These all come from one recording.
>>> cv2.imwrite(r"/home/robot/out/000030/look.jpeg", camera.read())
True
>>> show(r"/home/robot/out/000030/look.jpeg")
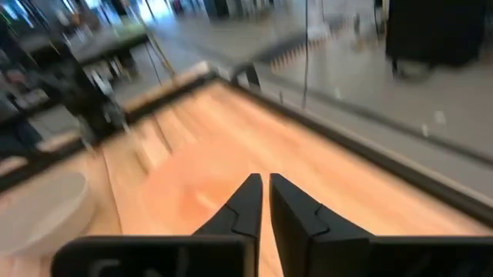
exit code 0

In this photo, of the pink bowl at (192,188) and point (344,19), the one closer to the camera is the pink bowl at (192,188).
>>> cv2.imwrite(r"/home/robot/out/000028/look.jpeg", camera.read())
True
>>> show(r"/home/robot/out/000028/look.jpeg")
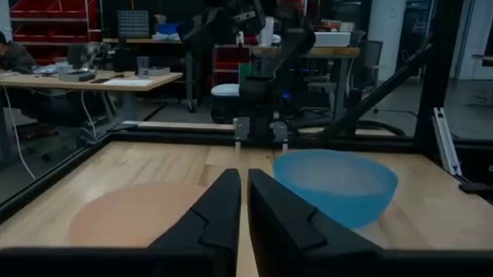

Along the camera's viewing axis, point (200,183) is 0.60m out.
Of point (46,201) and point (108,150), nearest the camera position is point (46,201).
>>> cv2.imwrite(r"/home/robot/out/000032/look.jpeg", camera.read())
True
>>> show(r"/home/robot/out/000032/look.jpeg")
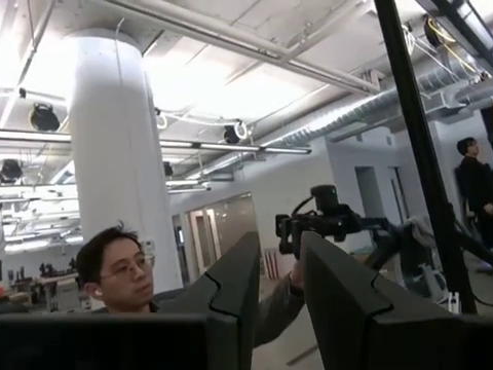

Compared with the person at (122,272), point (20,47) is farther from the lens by 1.85m.
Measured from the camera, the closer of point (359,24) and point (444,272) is point (444,272).
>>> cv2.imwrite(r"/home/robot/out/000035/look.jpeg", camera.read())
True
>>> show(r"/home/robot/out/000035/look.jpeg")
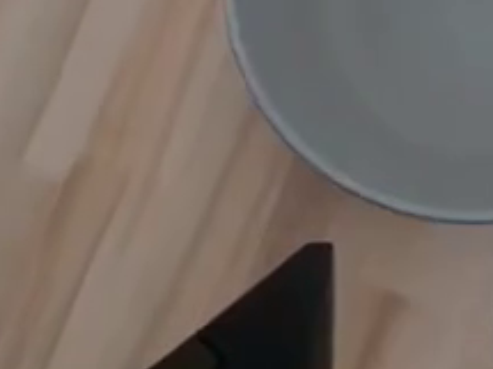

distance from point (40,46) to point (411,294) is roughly 0.21m
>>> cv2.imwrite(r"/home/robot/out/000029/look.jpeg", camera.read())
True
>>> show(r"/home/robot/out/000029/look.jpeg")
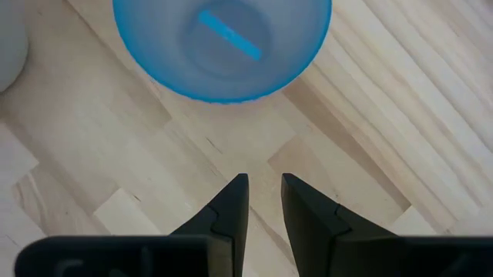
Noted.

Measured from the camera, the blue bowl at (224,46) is 0.26m away.
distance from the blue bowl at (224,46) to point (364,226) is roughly 0.24m
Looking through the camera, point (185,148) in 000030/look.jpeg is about 0.55m away.
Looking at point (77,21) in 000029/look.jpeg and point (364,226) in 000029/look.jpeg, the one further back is point (77,21) in 000029/look.jpeg.
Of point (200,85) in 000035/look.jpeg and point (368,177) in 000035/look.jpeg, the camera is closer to point (368,177) in 000035/look.jpeg.
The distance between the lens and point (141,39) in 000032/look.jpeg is 3.18m.
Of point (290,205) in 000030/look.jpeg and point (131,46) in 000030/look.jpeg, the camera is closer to point (290,205) in 000030/look.jpeg.
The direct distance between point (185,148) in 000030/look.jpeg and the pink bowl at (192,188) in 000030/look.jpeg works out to 0.12m.
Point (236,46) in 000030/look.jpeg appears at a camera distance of 3.09m.
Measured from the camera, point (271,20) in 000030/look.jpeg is 3.53m away.
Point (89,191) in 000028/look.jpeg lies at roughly 0.56m from the camera.
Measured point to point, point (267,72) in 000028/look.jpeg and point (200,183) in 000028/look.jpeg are 0.31m apart.
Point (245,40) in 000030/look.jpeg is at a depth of 3.19m.
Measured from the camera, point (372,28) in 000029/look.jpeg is 0.29m away.
